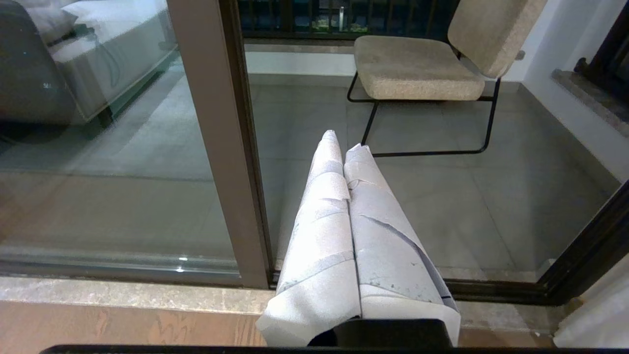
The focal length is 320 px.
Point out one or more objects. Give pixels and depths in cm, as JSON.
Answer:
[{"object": "stone sill", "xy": [123, 292], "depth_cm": 104.5}, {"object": "wood floor", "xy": [128, 321], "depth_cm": 97.9}]

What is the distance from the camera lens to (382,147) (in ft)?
5.510

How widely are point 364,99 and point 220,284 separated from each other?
1.424 m

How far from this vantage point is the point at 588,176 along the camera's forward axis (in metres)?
1.488

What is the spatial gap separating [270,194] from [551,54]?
1.808 metres

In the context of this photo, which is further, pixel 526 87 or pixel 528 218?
pixel 526 87

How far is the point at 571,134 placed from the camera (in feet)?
5.419

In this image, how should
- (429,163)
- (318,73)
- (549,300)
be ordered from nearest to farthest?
(549,300), (429,163), (318,73)

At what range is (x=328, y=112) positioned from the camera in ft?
6.303

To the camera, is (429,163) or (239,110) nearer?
(239,110)

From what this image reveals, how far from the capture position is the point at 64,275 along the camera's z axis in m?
1.080

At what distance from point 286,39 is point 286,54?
103 millimetres

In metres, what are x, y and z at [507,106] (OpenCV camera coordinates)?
(1.169, -0.468, 1.922)

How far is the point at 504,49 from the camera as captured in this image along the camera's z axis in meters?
1.315

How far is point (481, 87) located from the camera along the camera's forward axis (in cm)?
140.3

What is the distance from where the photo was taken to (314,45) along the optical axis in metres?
2.078

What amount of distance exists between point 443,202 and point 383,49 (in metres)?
0.843

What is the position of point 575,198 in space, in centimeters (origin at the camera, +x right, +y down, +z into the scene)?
(115.3, 6.4, 140.3)
